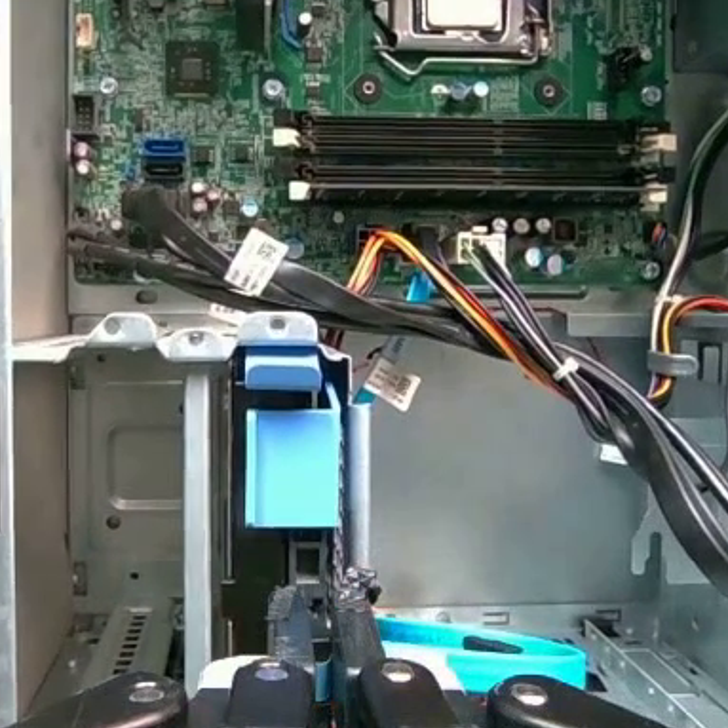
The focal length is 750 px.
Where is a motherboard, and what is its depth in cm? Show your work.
Pixel: (331, 50)
Edges: (73, 76), (666, 76)
Span in the image = 666 − 73 = 593 px
Actual span ≈ 24.4 cm
Distance from the camera = focal length × actual span ÷ span in the image = 750 × 24.4 ÷ 593 = 30.9 cm
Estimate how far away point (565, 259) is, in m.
0.308
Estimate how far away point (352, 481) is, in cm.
17.8
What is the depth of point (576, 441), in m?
0.331
